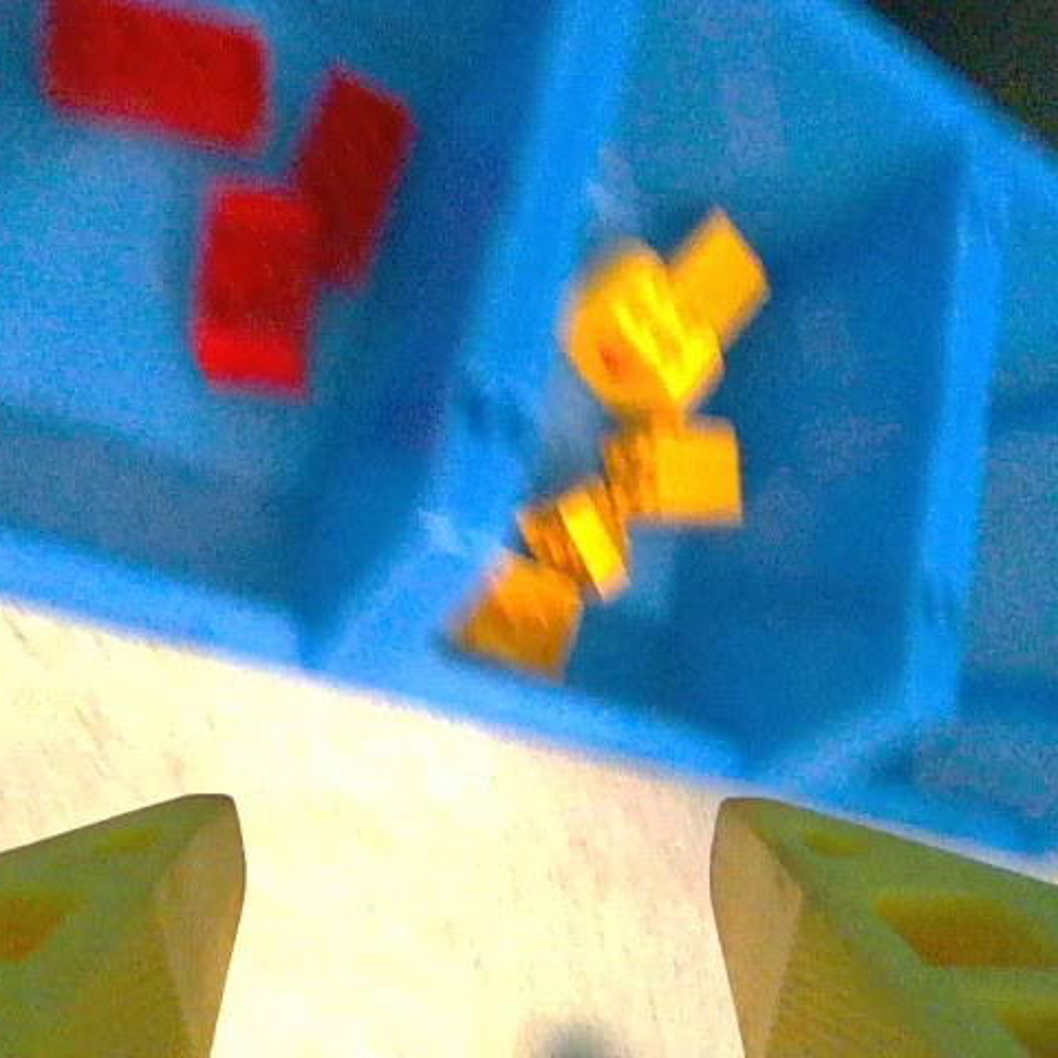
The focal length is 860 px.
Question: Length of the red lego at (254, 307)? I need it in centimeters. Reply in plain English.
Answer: The real-world length of the red lego at (254, 307) comes to approximately 6.1 centimeters.

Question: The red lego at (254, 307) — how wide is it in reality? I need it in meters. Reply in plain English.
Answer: The physical width of the red lego at (254, 307) comes out to 0.034 meters.

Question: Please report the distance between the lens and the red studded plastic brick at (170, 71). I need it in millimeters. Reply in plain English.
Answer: The red studded plastic brick at (170, 71) is at a depth of 259 millimeters.

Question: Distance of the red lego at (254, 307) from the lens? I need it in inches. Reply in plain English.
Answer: In this image, the depth of the red lego at (254, 307) is roughly 10.2 inches.

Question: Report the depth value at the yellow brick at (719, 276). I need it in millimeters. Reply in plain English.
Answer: The yellow brick at (719, 276) appears at a camera distance of 330 millimeters.

